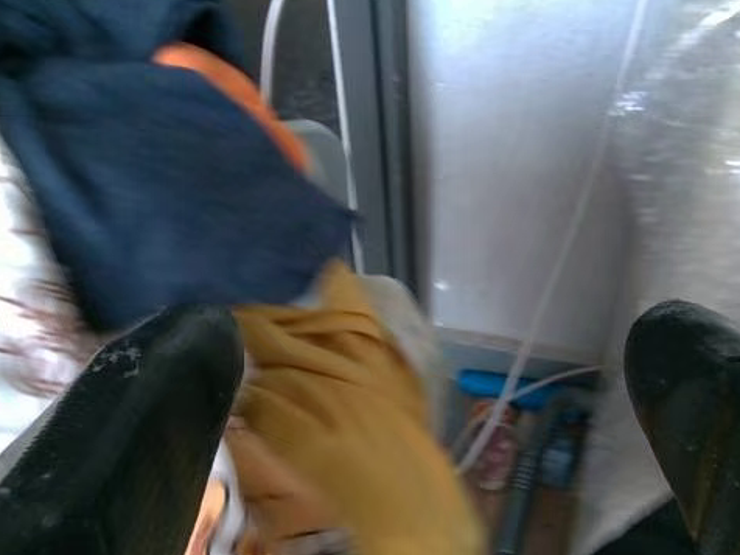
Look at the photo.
As for the spot at pixel (487, 263) and the spot at pixel (563, 3), the farther away is the spot at pixel (487, 263).
As for the spot at pixel (666, 367) and the spot at pixel (470, 252), the farther away is the spot at pixel (470, 252).
As for the spot at pixel (103, 13) and the spot at pixel (378, 92), the farther away is the spot at pixel (378, 92).
From the spot at pixel (390, 145) to the spot at pixel (487, 263) it is 23.1 centimeters.
From where the picture was taken, the spot at pixel (390, 145) is about 87.1 centimeters away.
The distance from the spot at pixel (103, 13) to the spot at pixel (470, 252) is 75.7 centimeters.
